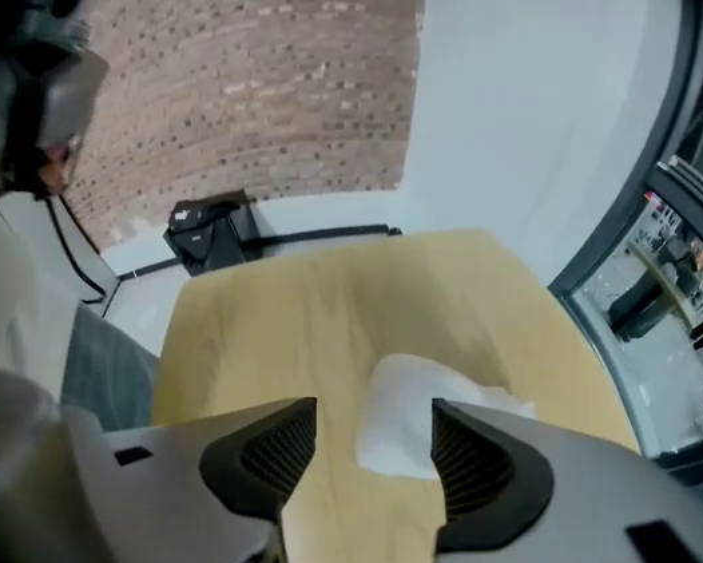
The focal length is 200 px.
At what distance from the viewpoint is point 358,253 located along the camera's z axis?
32.5 centimetres

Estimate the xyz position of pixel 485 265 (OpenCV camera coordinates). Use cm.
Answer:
(22.9, -3.1, 30.3)

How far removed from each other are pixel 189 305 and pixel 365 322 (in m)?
0.27

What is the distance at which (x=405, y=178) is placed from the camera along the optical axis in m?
1.32

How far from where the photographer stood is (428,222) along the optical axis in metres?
1.10

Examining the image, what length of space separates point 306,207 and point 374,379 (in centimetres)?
143.5

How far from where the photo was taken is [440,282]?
0.28 m

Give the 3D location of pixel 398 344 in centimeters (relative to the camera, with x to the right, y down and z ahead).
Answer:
(5.3, 7.1, 21.7)

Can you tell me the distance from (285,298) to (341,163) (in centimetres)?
128.1

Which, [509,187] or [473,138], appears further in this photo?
[473,138]

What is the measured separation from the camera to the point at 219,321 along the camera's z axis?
0.24 meters

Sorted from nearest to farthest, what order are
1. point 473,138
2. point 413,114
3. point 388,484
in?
point 388,484
point 473,138
point 413,114

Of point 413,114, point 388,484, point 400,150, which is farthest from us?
point 400,150

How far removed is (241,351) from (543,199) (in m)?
0.73

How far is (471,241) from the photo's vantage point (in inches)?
13.73

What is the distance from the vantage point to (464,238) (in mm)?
354

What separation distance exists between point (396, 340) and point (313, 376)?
100 mm

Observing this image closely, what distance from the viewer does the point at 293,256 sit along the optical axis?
12.81 inches

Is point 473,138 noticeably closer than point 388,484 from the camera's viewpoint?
No

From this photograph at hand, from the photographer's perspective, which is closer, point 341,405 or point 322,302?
point 341,405

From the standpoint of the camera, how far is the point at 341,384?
0.19 meters

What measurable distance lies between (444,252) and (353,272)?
0.537ft

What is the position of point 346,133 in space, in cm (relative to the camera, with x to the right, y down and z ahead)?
(-4.3, -92.1, 111.6)
